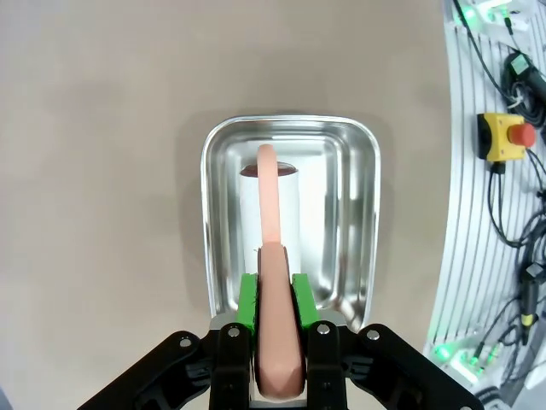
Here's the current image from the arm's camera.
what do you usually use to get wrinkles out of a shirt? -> an iron
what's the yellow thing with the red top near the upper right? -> It looks like an emergency stop button.
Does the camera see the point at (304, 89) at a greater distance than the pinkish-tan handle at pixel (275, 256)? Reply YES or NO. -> YES
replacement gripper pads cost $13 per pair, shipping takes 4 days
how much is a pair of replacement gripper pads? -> A pair of replacement gripper pads costs $13.
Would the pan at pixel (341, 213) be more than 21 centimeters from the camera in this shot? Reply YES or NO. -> YES
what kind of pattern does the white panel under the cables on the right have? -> parallel ridges or grooves
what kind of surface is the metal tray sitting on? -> It's on a plain, smooth beige surface.
